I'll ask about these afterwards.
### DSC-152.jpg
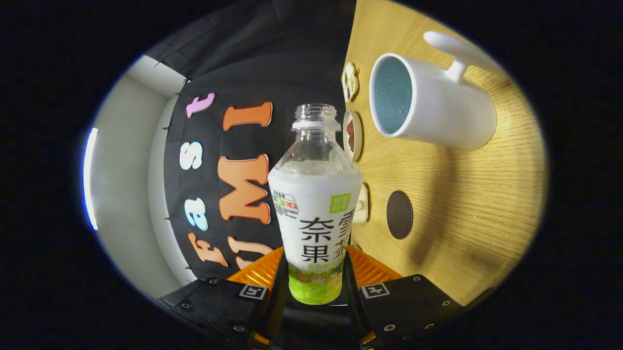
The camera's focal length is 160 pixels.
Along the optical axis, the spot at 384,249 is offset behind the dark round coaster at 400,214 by 0.044 meters.
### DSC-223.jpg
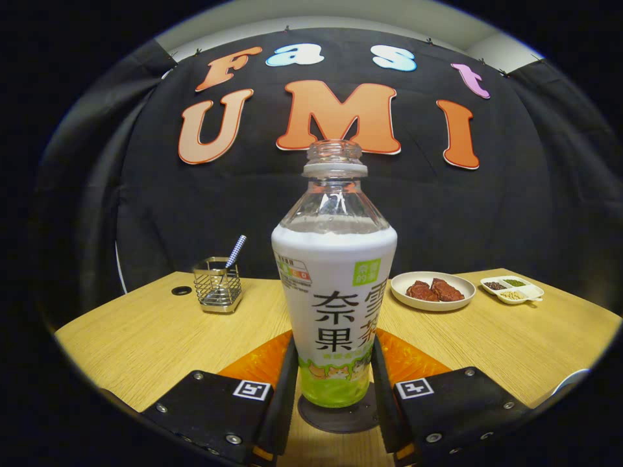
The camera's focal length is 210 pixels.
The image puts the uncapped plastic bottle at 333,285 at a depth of 0.081 meters.
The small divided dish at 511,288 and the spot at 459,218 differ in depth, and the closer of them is the small divided dish at 511,288.
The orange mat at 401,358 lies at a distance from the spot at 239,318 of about 0.297 meters.
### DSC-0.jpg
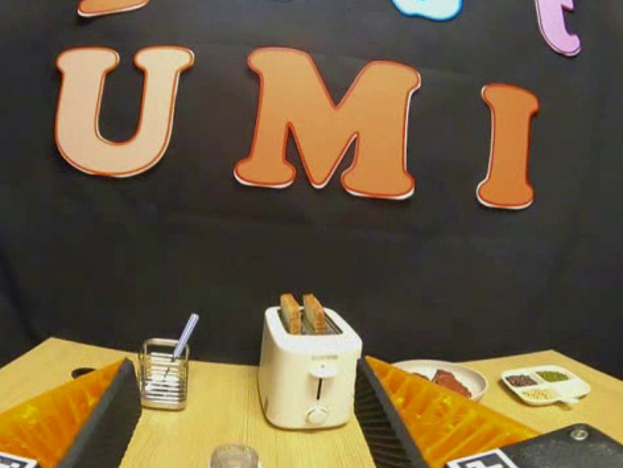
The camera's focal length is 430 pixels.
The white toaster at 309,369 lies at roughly 0.515 meters from the camera.
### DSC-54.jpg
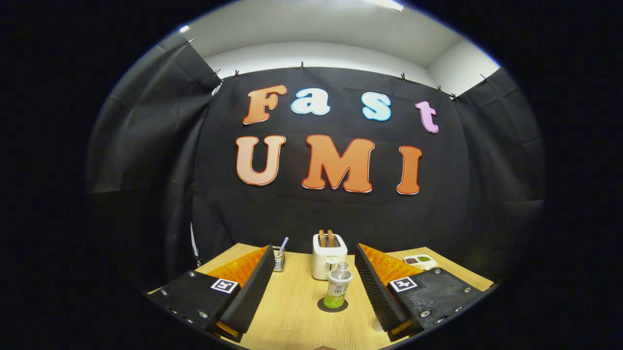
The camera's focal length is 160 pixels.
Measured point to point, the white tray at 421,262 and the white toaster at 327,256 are 0.499 meters apart.
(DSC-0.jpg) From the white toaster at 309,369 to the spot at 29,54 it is 0.907 meters.
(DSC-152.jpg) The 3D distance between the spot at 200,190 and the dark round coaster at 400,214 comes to 0.984 meters.
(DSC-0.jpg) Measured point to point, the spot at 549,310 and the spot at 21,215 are 1.225 meters apart.
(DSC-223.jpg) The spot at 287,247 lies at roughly 0.083 meters from the camera.
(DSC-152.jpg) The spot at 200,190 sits 0.766 meters from the camera.
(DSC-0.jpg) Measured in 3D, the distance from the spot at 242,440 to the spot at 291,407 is 0.081 meters.
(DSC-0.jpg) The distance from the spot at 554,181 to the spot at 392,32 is 0.545 meters.
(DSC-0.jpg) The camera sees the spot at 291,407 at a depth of 0.523 meters.
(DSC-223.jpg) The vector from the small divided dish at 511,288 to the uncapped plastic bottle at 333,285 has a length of 0.519 meters.
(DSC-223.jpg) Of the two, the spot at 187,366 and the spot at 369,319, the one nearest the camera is the spot at 369,319.
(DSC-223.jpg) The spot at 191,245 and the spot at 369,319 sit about 0.660 meters from each other.
